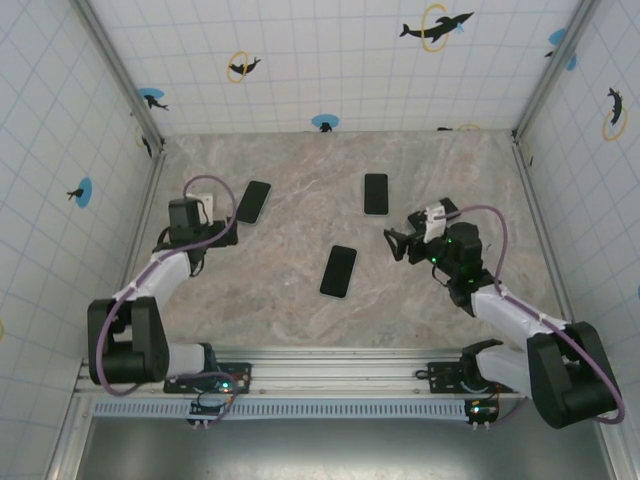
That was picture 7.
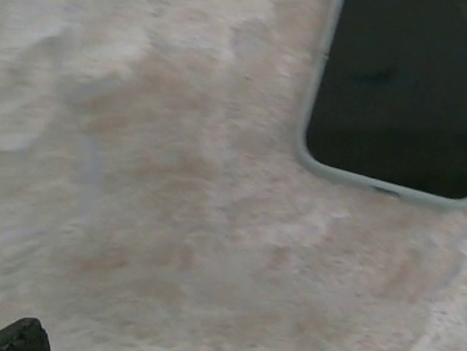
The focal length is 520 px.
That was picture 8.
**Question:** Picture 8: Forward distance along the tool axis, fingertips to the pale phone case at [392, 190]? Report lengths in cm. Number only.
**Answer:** 9.7

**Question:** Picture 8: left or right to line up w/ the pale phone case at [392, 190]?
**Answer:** right

